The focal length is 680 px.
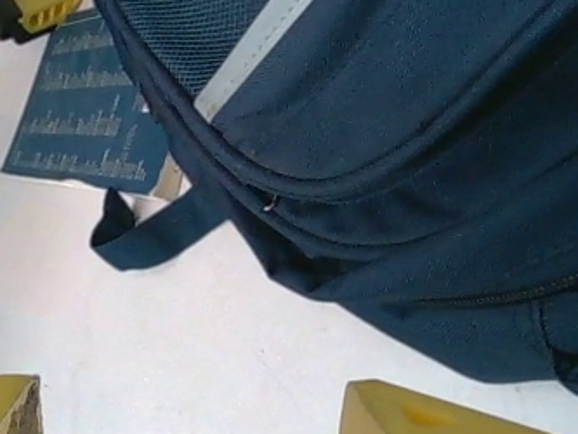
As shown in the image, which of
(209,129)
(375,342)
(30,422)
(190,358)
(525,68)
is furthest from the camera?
(190,358)

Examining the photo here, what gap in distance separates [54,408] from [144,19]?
0.26 meters

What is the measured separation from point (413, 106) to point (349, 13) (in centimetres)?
3.1

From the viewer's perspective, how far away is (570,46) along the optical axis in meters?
0.17

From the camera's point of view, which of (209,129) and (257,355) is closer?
(209,129)

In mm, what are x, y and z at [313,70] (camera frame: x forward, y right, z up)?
(191, 6, 41)

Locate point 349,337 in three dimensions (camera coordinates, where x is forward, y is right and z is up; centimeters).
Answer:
(27.7, 2.3, -4.7)

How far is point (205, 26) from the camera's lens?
21.3 cm

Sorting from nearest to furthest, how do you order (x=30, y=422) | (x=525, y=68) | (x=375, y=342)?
(x=30, y=422) → (x=525, y=68) → (x=375, y=342)

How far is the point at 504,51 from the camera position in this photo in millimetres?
165

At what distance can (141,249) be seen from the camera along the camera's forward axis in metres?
0.36

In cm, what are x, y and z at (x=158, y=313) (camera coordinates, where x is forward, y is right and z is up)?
(35.3, -6.8, -5.0)

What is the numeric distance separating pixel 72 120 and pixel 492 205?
324 mm

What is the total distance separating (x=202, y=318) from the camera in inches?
13.07

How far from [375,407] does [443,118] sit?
104 mm

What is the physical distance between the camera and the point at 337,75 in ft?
0.62

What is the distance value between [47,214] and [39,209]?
16 mm

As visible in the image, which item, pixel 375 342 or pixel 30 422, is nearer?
pixel 30 422

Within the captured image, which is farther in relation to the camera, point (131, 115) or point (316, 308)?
point (131, 115)

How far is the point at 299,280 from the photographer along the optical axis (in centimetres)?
23.4

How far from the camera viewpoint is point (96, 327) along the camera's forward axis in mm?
386

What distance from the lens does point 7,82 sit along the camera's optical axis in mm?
541
